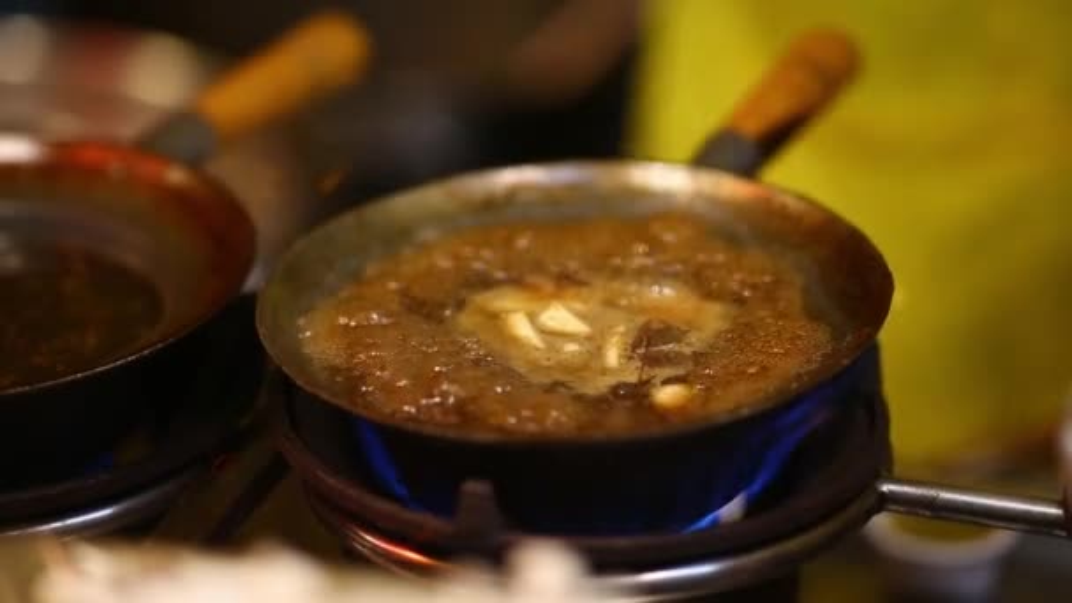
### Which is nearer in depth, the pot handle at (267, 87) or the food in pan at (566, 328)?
the food in pan

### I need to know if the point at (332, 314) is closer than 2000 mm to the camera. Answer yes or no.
yes

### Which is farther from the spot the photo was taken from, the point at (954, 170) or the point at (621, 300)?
the point at (954, 170)

